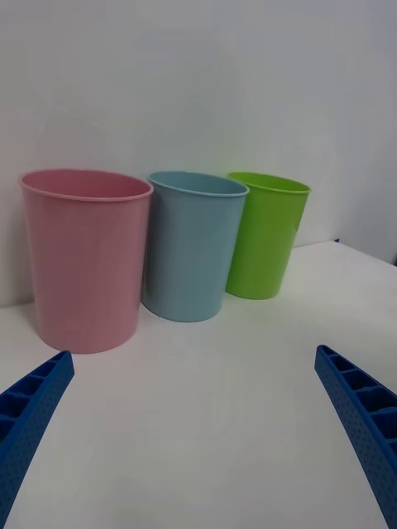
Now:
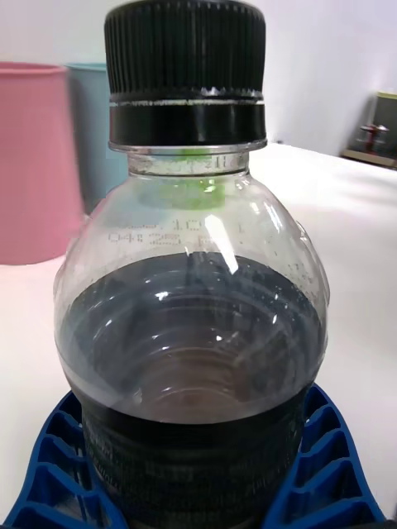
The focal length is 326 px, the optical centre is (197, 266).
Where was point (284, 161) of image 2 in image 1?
[341, 266]
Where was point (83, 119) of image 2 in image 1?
[158, 226]
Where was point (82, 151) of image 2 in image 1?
[150, 251]
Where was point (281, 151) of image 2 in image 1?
[339, 253]
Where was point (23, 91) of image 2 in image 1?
[114, 214]
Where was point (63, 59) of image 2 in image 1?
[150, 168]
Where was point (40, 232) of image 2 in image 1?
[99, 328]
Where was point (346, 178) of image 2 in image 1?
out of view
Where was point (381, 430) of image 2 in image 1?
out of view
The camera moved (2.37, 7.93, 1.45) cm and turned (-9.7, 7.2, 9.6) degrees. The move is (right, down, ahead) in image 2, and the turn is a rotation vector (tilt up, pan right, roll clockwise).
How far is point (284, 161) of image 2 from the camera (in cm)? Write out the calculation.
Same point in image 1: (341, 266)
Lens distortion: small
Without the rotation = (341, 266) rotated by (9.7, -7.2, -9.6) degrees = (290, 192)
Disparity in y = 192 − 161 = 31 px
Pixels from centre = 192 − 266 = -74 px
Depth = (focal length × move down − pixels from centre × move ahead) / disparity = (326 × 7.93 − (-74) × 1.45) / 31 = (2585.18 − (-107.3)) / 31 = 2692.48 / 31 = 86.9 cm
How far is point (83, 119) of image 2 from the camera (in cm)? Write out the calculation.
Same point in image 1: (158, 226)
Lens distortion: small
Without the rotation = (158, 226) rotated by (9.7, -7.2, -9.6) degrees = (102, 178)
Disparity in y = 178 − 119 = 59 px
Pixels from centre = 178 − 266 = -88 px
Depth = (focal length × move down − pixels from centre × move ahead) / disparity = (326 × 7.93 − (-88) × 1.45) / 59 = (2585.18 − (-127.6)) / 59 = 2712.78 / 59 = 46.0 cm
